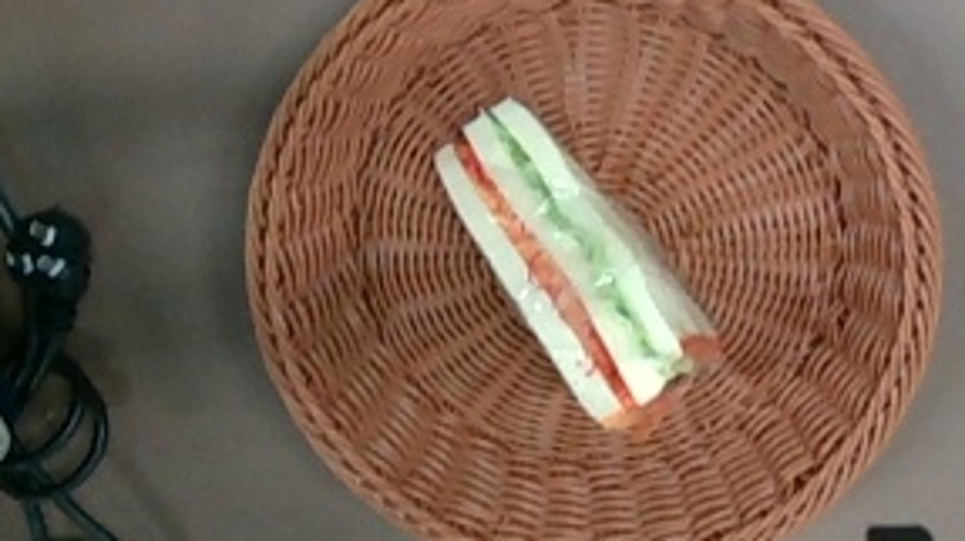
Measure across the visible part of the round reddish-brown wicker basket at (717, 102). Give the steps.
True span ≈ 29.3 cm
Edges: (247, 255), (939, 255)
Span in the image = 939 − 247 = 692 px
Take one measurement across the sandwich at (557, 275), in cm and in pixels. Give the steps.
True span ≈ 5.7 cm
Edges: (517, 304), (632, 222)
Span in the image = √((632 − 517)² + (304 − 222)²) = 141 px
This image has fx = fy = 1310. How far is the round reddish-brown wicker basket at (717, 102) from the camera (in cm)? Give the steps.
Distance from the camera = focal length × true span / span in the image = 1310 × 29.3 / 692 = 55.5 cm
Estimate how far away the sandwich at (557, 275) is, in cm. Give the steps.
Distance from the camera = focal length × true span / span in the image = 1310 × 5.7 / 141 = 53.0 cm
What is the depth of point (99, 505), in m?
0.647
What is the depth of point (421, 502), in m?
0.587
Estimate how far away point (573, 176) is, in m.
0.538
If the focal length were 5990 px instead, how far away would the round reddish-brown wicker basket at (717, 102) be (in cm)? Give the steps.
Distance from the camera = focal length × true span / span in the image = 5990 × 29.3 / 692 = 253.6 cm
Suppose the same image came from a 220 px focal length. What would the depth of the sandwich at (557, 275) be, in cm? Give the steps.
Distance from the camera = focal length × true span / span in the image = 220 × 5.7 / 141 = 8.9 cm
